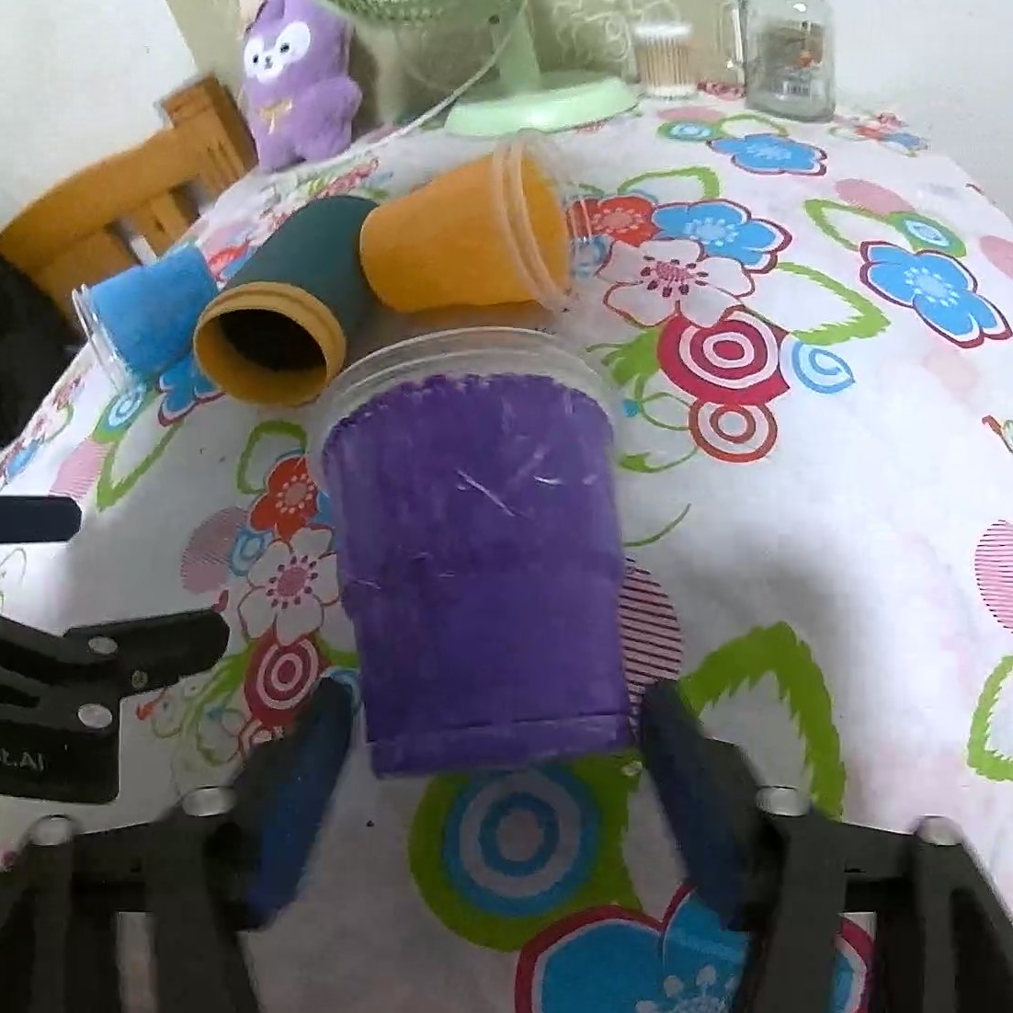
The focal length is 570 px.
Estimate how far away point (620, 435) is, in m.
0.178
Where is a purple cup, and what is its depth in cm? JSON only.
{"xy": [481, 570], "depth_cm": 10.2}
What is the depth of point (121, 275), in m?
0.249
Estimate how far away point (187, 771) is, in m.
0.150
